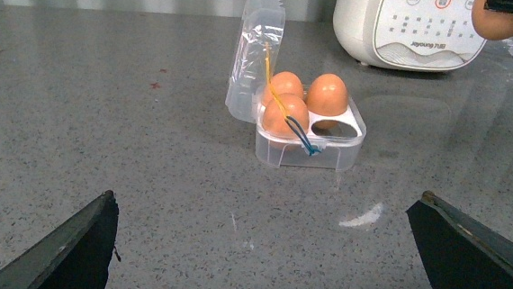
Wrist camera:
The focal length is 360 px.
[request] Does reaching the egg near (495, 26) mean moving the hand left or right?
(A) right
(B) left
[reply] A
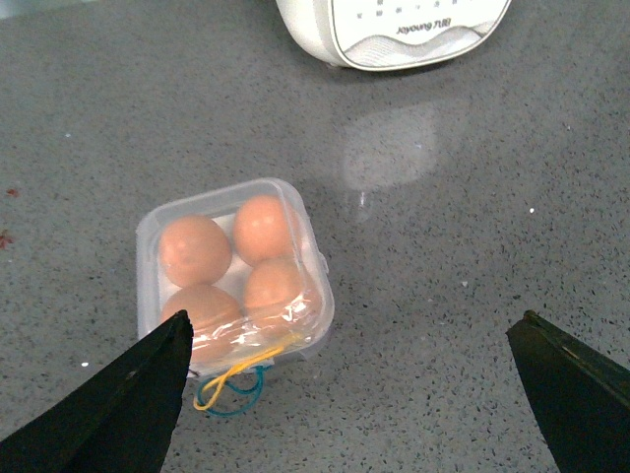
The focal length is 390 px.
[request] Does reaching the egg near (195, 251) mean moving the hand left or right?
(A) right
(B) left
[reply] B
